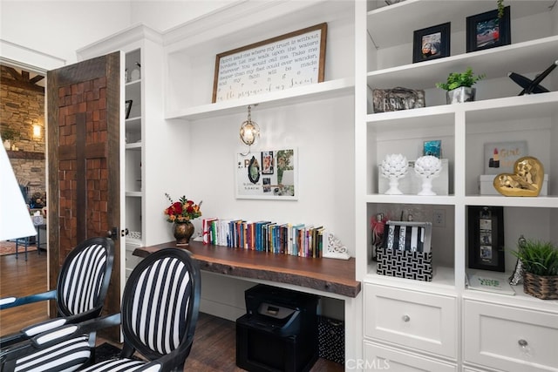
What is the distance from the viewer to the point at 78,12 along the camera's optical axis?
312cm

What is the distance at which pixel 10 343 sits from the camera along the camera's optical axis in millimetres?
1380

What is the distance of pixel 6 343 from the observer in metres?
1.37

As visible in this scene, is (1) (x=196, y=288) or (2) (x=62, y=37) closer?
(1) (x=196, y=288)

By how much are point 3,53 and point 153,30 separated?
1253 mm

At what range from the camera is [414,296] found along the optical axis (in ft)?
5.11

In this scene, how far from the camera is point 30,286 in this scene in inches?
149

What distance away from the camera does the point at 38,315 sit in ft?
9.64

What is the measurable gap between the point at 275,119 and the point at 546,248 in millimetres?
1926

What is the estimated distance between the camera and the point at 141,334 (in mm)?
1490

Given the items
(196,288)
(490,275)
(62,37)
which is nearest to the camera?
(196,288)

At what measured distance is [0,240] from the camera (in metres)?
0.65

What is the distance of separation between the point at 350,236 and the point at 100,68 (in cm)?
239

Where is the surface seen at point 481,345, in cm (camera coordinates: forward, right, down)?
(143, 96, 76)

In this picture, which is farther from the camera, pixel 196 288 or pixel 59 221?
pixel 59 221

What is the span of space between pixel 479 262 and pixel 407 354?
692 mm

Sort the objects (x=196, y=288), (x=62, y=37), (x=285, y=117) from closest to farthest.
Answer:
(x=196, y=288)
(x=285, y=117)
(x=62, y=37)

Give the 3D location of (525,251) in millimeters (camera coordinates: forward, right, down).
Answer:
(1437, 1174, 312)

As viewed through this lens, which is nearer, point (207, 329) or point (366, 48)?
point (366, 48)

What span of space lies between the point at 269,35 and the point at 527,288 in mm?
2437

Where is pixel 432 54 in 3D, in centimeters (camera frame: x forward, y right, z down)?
(167, 85, -73)

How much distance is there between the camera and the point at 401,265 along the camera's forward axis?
1653mm

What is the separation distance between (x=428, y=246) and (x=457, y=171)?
436 millimetres
